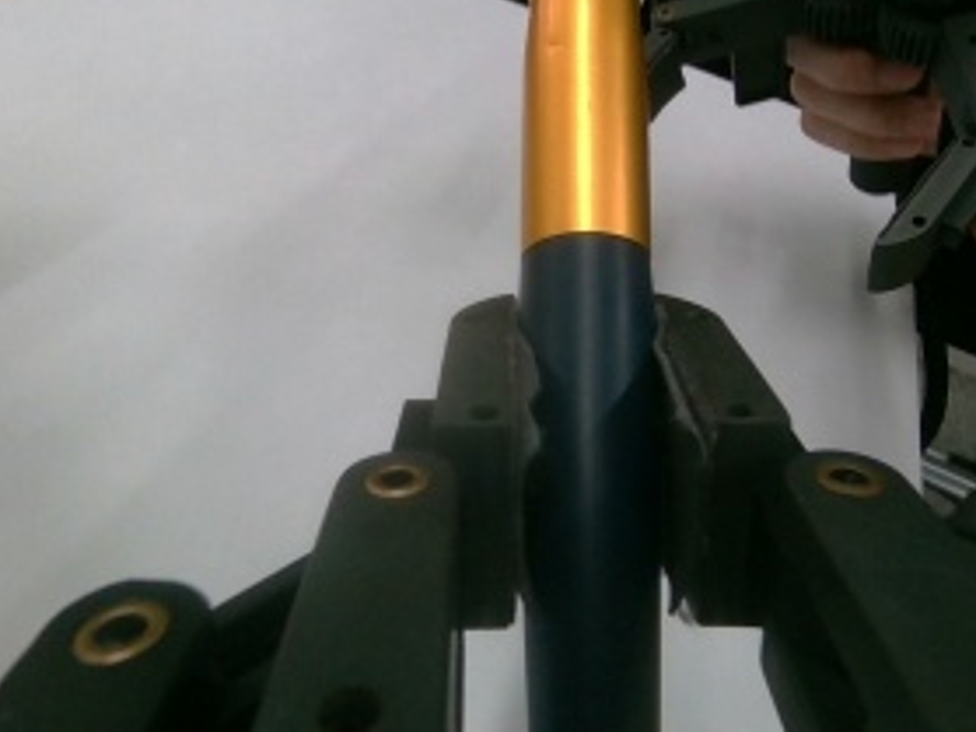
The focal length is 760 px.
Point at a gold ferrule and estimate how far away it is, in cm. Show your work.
Pixel: (585, 187)
Edges: (526, 94), (645, 94)
Span in the image = 645 - 526 = 119 px
Real span ≈ 1.4 cm
Depth = focal length × real span / span in the image = 760 × 1.4 / 119 = 8.9 cm
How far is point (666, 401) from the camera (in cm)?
7.9
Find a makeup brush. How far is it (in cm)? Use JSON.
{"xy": [603, 495], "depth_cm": 7.7}
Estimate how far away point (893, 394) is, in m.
0.300
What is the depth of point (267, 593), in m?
0.067
